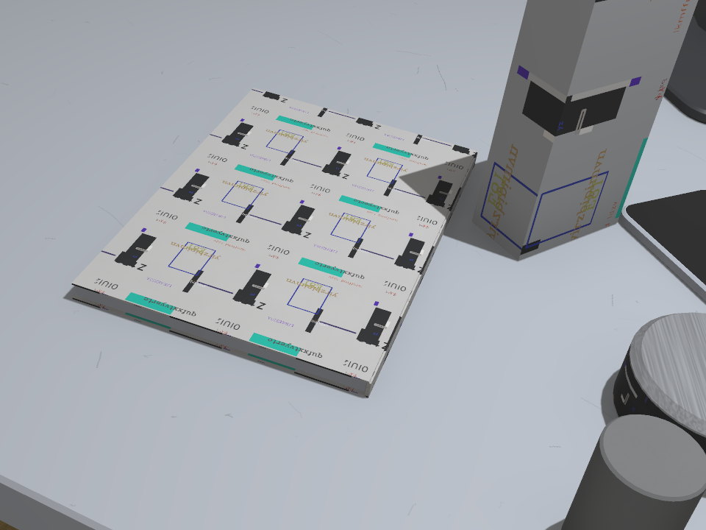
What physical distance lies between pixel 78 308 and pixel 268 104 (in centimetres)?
21.0

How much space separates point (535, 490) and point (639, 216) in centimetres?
22.3

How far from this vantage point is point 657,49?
1.657 feet

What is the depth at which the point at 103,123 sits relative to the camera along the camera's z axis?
23.69 inches

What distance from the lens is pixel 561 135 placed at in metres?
0.499

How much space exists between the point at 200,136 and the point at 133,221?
0.358 feet

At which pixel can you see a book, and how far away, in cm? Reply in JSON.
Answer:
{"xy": [287, 239], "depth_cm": 51.8}

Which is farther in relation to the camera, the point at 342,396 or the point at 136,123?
the point at 136,123

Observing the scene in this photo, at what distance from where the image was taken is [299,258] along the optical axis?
1.664 feet

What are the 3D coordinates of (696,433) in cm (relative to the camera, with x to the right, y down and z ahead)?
(14.5, 7.1, 41.6)

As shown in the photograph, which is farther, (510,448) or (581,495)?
(510,448)

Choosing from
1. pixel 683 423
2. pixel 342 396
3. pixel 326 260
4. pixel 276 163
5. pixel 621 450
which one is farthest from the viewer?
pixel 276 163

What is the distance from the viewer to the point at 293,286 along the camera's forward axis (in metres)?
0.489

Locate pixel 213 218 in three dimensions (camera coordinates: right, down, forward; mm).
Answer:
(-74, -24, 524)

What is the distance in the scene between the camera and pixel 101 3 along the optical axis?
0.729 m

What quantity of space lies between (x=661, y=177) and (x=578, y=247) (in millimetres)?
112

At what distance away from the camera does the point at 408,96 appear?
26.70 inches

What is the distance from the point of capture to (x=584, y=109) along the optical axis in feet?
1.631
